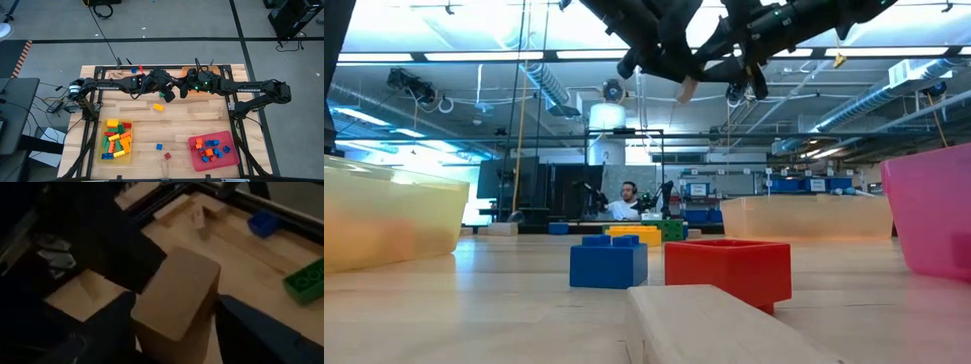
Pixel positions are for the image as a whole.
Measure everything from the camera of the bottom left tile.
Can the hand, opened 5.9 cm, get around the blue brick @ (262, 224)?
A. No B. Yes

B

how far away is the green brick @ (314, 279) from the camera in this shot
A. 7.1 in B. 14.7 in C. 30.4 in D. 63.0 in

B

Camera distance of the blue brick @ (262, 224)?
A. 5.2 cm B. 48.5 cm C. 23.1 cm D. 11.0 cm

B

